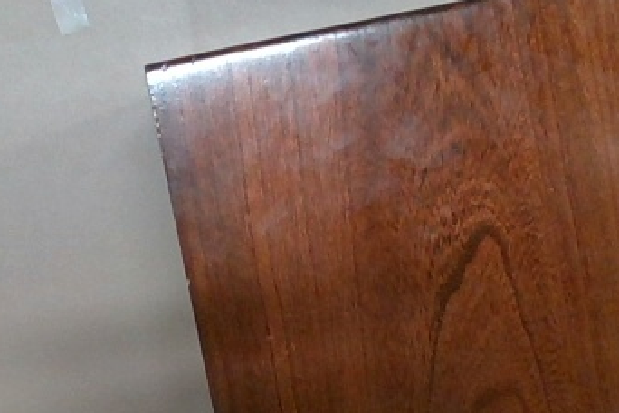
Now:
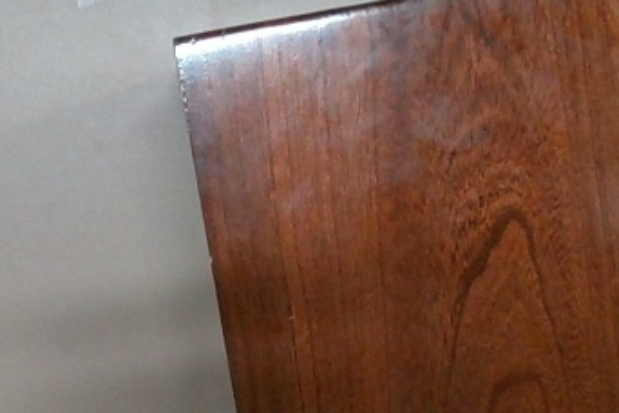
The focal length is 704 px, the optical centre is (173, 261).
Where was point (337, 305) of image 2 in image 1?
[315, 324]
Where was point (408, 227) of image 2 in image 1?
[382, 245]
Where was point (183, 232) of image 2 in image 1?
[170, 253]
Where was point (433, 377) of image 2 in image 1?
[413, 394]
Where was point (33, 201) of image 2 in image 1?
[20, 226]
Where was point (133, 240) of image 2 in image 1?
[119, 261]
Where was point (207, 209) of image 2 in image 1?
[182, 232]
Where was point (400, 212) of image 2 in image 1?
[374, 231]
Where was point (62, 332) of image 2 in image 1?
[52, 355]
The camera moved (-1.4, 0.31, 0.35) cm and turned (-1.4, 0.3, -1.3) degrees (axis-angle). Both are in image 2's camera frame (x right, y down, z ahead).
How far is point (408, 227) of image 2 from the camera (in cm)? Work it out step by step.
Match in image 1: (382, 245)
Lens distortion: small
Corrected for the turn = (382, 245) rotated by (1.4, -0.3, 1.3) degrees = (379, 233)
Shift in x = 379 - 408 = -29 px
Pixels from centre = 379 - 173 = 206 px
Depth = (focal length * move right - pixels from centre * move ahead) / shift = (704 * (-1.4) - 206 * 0.35) / (-29) = (-985.6 - 72.1) / (-29) = -1057.7 / (-29) = 36.5 cm
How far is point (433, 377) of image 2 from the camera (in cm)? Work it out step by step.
Match in image 1: (413, 394)
Lens distortion: small
Corrected for the turn = (413, 394) rotated by (1.4, -0.3, 1.3) degrees = (405, 381)
Shift in x = 405 - 433 = -28 px
Pixels from centre = 405 - 173 = 232 px
Depth = (focal length * move right - pixels from centre * move ahead) / shift = (704 * (-1.4) - 232 * 0.35) / (-28) = (-985.6 - 81.2) / (-28) = -1066.8 / (-28) = 38.1 cm
